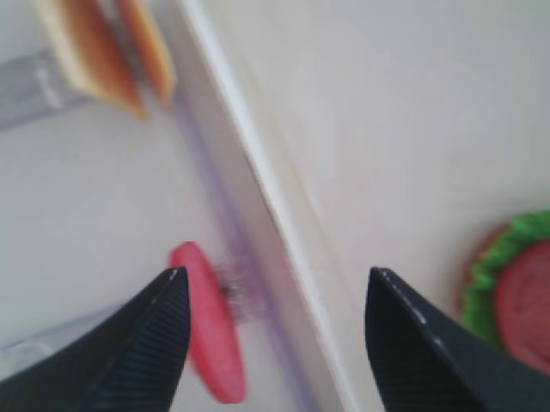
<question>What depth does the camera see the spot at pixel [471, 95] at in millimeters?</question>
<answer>about 254 millimetres</answer>
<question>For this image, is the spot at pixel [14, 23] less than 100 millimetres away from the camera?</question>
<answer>nope</answer>
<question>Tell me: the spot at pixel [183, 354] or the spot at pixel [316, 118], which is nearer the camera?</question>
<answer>the spot at pixel [183, 354]</answer>
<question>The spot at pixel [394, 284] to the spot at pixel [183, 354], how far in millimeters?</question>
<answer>about 58 millimetres</answer>
